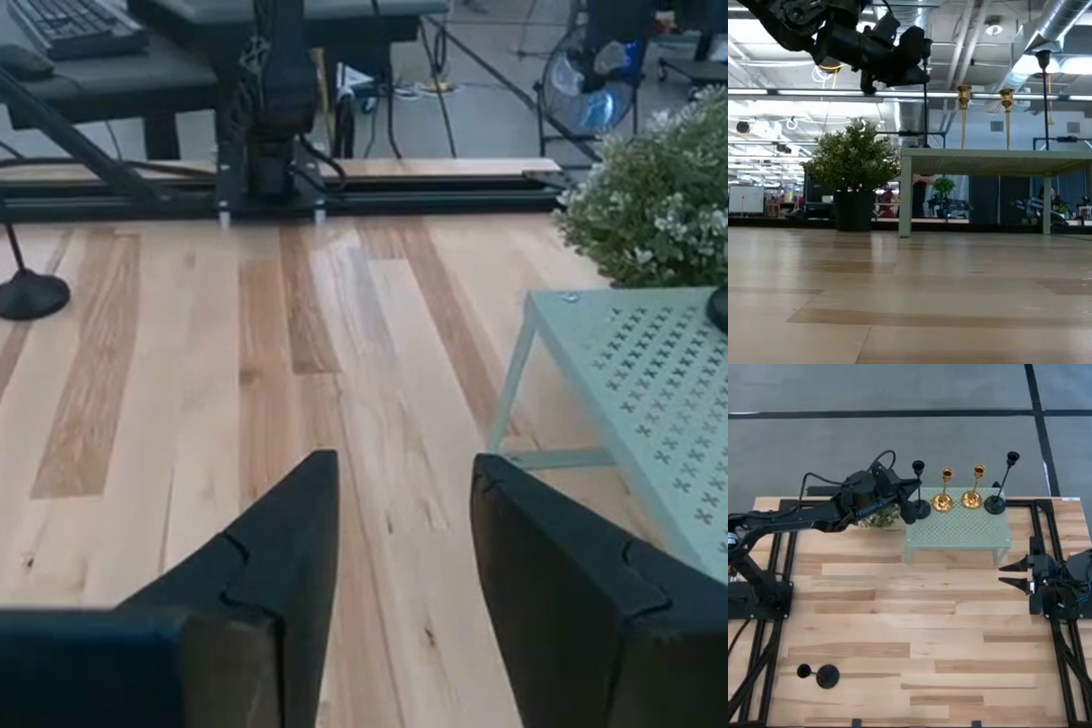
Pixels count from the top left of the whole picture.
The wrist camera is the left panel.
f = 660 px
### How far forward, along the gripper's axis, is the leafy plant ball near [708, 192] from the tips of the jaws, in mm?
341 mm.

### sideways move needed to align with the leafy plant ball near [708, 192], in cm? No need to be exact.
Right: 22 cm.

